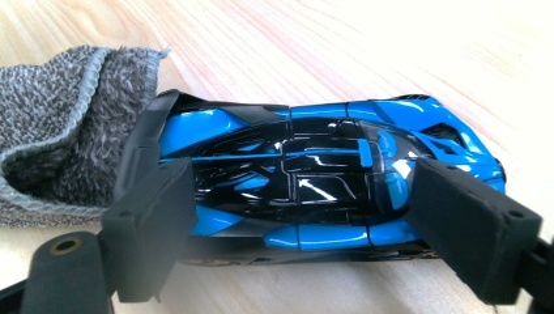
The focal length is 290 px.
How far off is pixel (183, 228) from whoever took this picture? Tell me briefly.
Depth: 3.1 inches.
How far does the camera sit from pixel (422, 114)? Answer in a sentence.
The camera is 4.7 inches from pixel (422, 114).
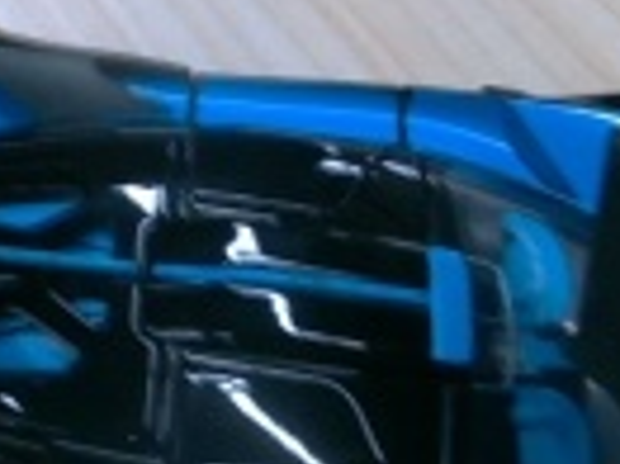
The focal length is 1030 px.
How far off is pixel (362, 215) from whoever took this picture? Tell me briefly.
Depth: 4.2 inches.
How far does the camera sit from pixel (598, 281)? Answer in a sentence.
The camera is 3.7 inches from pixel (598, 281).
